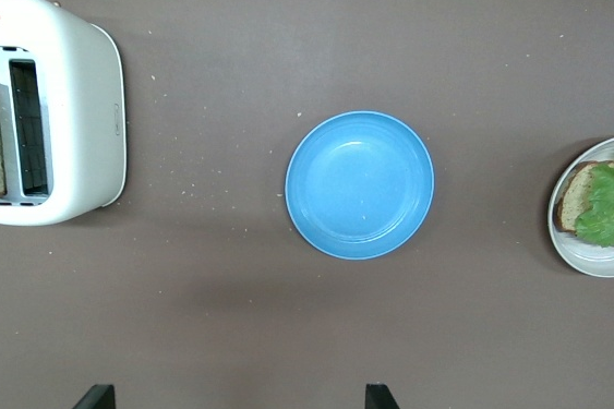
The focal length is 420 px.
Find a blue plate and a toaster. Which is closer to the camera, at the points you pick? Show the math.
Blue plate: pixel (360, 177), depth: about 57.3 cm
Toaster: pixel (52, 64), depth: about 39.3 cm
Compare the depths: 39.3 < 57.3
Closer: toaster
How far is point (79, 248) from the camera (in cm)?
60.3
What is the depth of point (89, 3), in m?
0.526
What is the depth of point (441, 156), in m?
0.575
